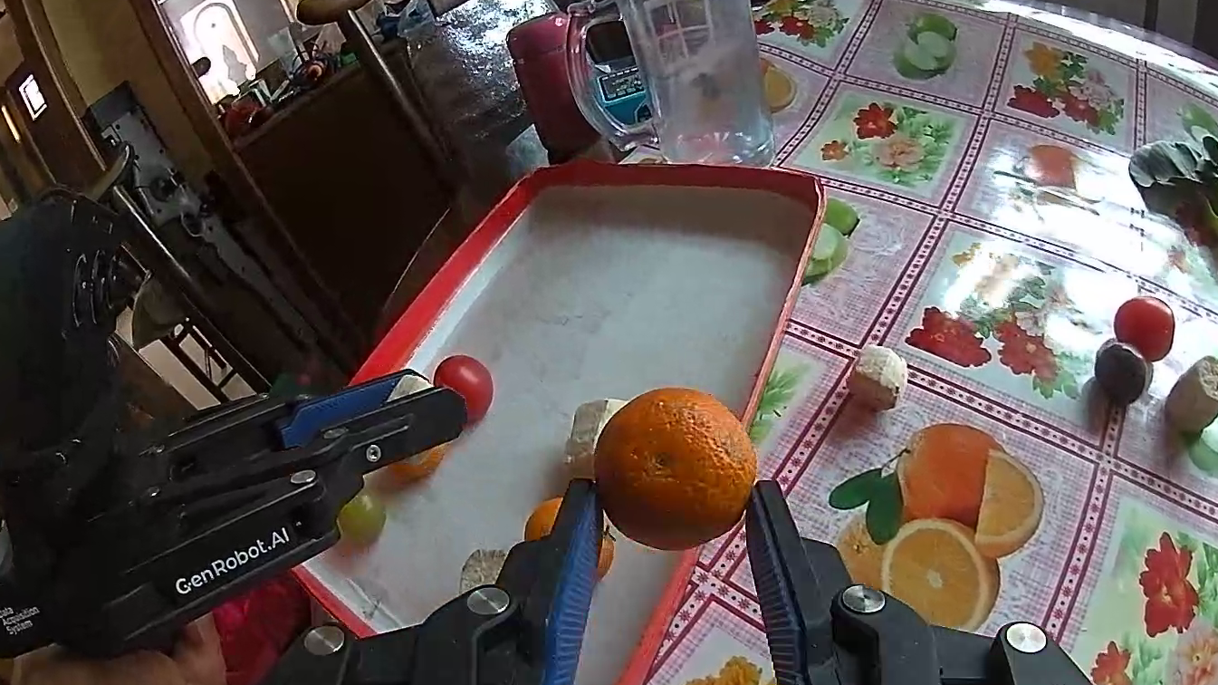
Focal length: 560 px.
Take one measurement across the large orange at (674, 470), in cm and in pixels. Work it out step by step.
Physical size ≈ 3.5 cm
Opposite edges: (637, 396), (709, 540)
Size in pixels = √((709 − 637)² + (540 − 396)²) = 161 px
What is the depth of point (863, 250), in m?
0.289
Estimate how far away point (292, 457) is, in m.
0.125
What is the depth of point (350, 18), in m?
0.517
